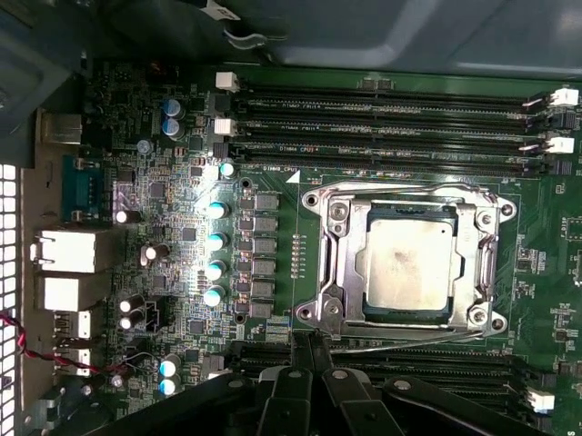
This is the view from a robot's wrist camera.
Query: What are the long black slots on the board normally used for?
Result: They are normally used for holding memory modules.
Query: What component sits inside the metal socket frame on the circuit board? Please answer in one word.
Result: Processor
Query: Measure the point at (172,298) to the green motherboard seen at (174,227), straight line.
Result: 3.5 centimeters
Query: If I'm looking through this camera, how far away is the point at (169,331)?
Result: 17.9 centimeters
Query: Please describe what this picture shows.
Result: The picture shows an overhead view of a green computer motherboard inside a case, with a processor in its socket, long black memory slots, and a black gripper at the bottom edge.
Query: How much distance separates the camera from the point at (465,357)?
Result: 17.4 centimeters
